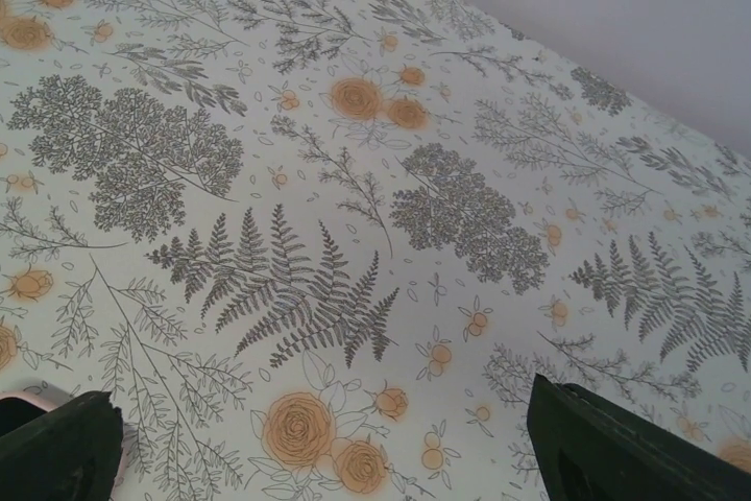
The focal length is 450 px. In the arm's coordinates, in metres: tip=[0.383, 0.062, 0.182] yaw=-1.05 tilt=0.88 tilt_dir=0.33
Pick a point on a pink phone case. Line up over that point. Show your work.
Pink phone case: pixel (32, 399)
Going straight down, the gripper lands at: (273, 436)
Error right in the image ≈ -0.125 m
Error up in the image ≈ 0.016 m
Image right, in the arm's axes = (cos(yaw), sin(yaw)) = (cos(-1.05), sin(-1.05)) = (0.498, -0.867)
Image up, in the arm's axes = (-sin(yaw), cos(yaw)) = (0.867, 0.498)
Move = error right × image right + error up × image up = -0.125 × (0.498, -0.867) + 0.016 × (0.867, 0.498) = (-0.048, 0.116) m
Goal = tip + move = (0.383, 0.062) + (-0.048, 0.116) = (0.335, 0.178) m
Length of the move = √((-0.048)² + 0.116²) = 0.126 m
Lined up before the move (within 0.02 m)? 0.126 ≥ 0.02, so no
